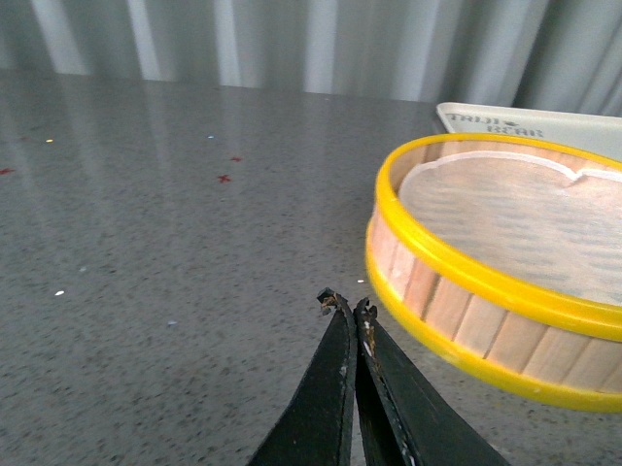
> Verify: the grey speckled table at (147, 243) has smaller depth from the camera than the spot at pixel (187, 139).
Yes
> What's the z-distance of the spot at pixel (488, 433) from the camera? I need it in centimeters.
About 18.5 cm
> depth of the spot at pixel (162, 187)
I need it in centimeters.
About 36.5 cm
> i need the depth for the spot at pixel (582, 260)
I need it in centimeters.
About 25.6 cm
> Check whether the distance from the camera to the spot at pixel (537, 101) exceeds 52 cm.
Yes
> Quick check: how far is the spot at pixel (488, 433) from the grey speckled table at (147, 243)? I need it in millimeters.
About 253 mm
